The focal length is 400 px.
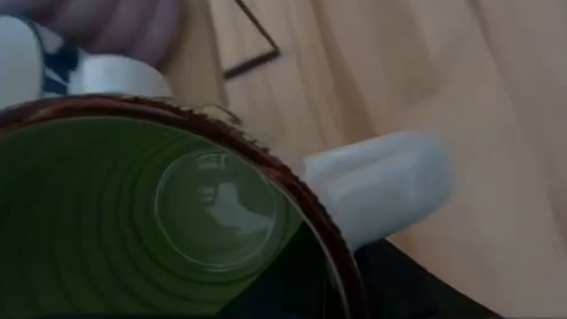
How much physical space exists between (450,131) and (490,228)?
0.088 metres

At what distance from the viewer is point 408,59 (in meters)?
0.369

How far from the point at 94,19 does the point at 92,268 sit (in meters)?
0.155

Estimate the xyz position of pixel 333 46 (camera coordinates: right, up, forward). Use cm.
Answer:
(5.2, 11.5, 40.6)

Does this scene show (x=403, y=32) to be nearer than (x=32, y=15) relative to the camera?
No

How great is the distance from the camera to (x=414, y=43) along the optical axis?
371 millimetres

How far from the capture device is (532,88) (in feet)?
1.045

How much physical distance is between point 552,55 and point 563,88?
3.0cm

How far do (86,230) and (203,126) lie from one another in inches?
2.91

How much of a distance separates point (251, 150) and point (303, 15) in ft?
1.278

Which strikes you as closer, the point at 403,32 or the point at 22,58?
the point at 22,58

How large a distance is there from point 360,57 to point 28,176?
13.32 inches

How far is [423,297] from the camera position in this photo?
0.063 metres

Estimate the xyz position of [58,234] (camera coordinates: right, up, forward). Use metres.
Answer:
(-0.065, -0.022, 0.116)

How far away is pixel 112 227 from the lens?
130 millimetres

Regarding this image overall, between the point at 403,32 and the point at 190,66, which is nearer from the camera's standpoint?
the point at 190,66

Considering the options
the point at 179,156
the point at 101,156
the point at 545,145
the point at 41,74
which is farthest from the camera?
the point at 545,145

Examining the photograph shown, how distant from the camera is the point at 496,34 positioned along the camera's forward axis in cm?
34.0

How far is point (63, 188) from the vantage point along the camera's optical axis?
113 mm

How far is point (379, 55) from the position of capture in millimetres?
383

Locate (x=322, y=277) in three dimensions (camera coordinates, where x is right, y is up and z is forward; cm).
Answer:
(0.7, -2.2, 7.3)

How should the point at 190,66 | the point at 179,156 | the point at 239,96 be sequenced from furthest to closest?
1. the point at 239,96
2. the point at 190,66
3. the point at 179,156

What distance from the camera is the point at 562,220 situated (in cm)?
28.9
